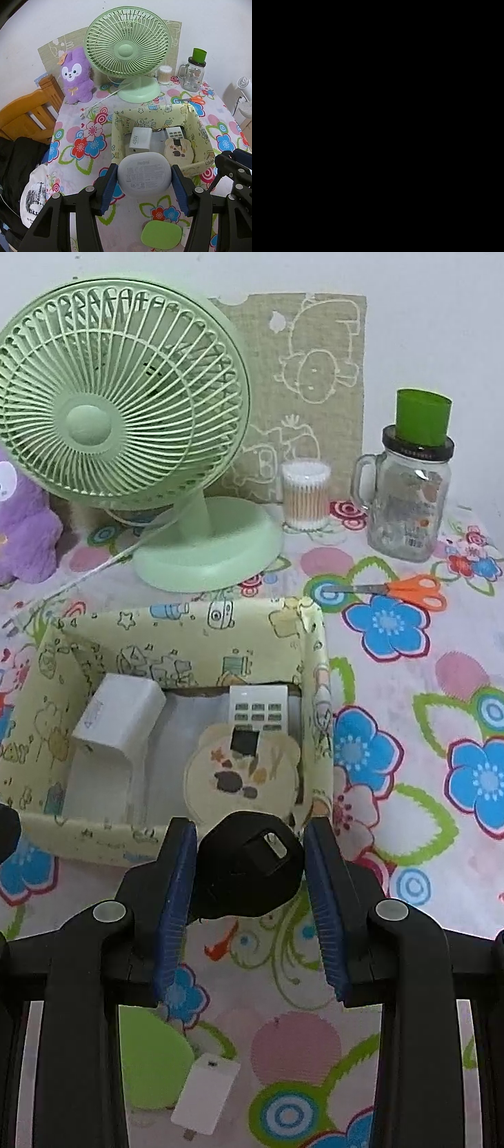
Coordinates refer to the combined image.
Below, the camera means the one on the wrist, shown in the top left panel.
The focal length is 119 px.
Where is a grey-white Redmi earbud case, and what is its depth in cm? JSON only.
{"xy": [143, 174], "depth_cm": 10.3}
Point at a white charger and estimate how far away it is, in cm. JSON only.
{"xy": [140, 138], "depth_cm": 26.1}
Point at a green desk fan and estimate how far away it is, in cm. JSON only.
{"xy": [127, 52], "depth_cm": 21.9}
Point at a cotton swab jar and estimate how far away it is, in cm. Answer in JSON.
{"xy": [164, 74], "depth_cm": 43.4}
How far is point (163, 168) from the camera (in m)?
0.106
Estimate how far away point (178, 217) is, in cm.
22.2
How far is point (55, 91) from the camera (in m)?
0.392
